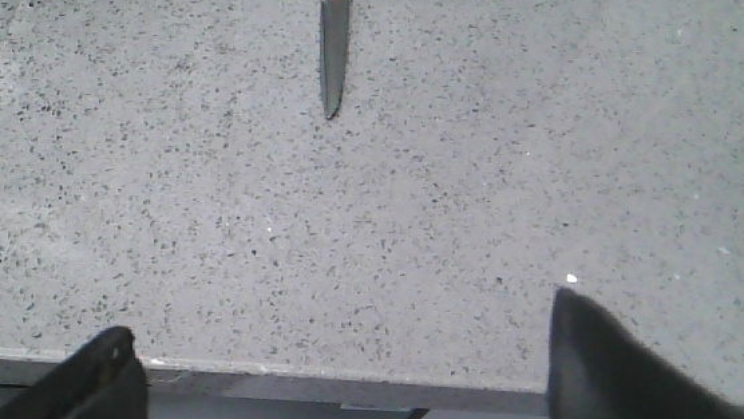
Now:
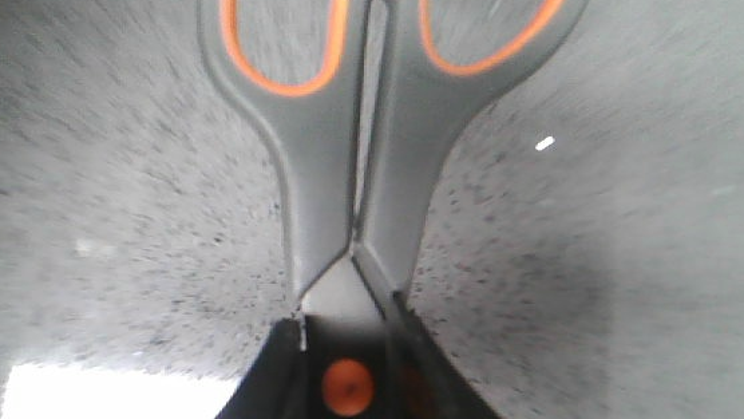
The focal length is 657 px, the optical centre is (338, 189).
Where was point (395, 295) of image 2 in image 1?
moved
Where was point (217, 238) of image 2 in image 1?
[230, 7]
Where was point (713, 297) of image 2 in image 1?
[609, 52]
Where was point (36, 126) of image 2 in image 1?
out of view
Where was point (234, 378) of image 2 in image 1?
[246, 91]
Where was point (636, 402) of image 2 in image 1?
[567, 113]
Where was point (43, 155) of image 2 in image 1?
out of view
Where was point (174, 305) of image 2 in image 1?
[196, 45]
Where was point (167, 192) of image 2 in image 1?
out of view
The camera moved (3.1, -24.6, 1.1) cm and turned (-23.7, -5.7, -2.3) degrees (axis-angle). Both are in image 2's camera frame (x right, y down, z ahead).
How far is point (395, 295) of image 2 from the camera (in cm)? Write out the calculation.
Match in image 1: it moved, so can't triangulate
Estimated depth: about 11.4 cm
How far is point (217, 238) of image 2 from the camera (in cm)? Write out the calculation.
Match in image 1: (230, 7)
Lens distortion: small
Corrected for the turn = (230, 7) rotated by (23.7, 5.7, 2.3) degrees = (295, -346)
Shift in y = -346 - 238 = -584 px
Pixels from centre = -346 - 189 = -535 px
Depth = (focal length * move down - pixels from centre * move ahead) / shift = (657 * (-24.6) - (-535) * 1.1) / (-584) = (-16162.2 - (-588.5)) / (-584) = -15573.7 / (-584) = 26.7 cm
